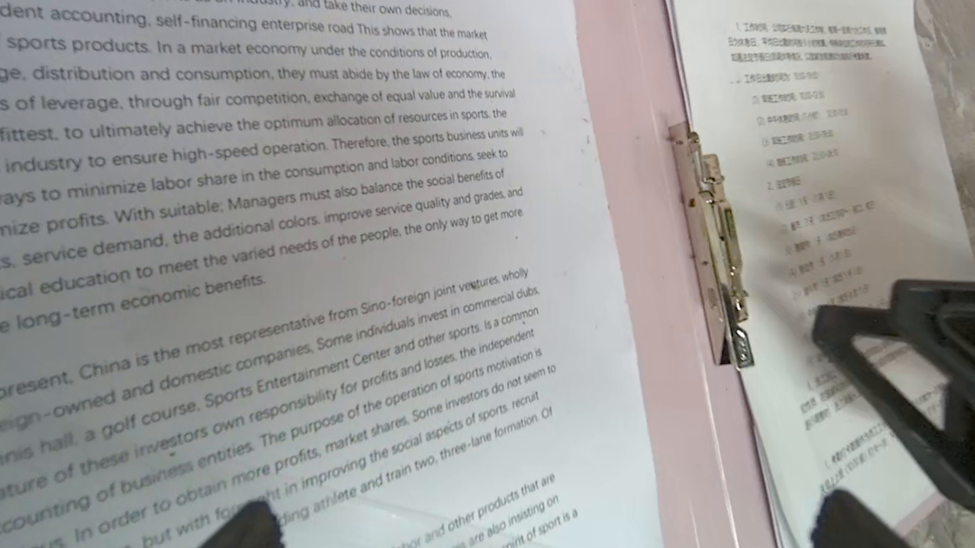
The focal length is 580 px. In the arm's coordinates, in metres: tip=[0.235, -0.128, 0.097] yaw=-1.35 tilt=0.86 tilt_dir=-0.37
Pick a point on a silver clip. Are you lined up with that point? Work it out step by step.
Silver clip: at (713, 245)
Where the gripper would land if it went straight down: (372, 448)
Offset right in the picture ~ 0.138 m
Offset up in the picture ~ 0.062 m
Picture right, in the arm's axes = (cos(yaw), sin(yaw)) = (cos(-1.35), sin(-1.35)) = (0.219, -0.976)
Picture up, in the arm's axes = (-sin(yaw), cos(yaw)) = (0.976, 0.219)
Move = offset right * picture right + offset up * picture up = 0.138 * (0.219, -0.976) + 0.062 * (0.976, 0.219) = (0.091, -0.121) m
Target = tip + move = (0.235, -0.128) + (0.091, -0.121) = (0.326, -0.249) m
Distance to move = sqrt(0.091**2 + (-0.121)**2) = 0.151 m
Lined up (within 0.02 m)? 0.151 >= 0.02, so no
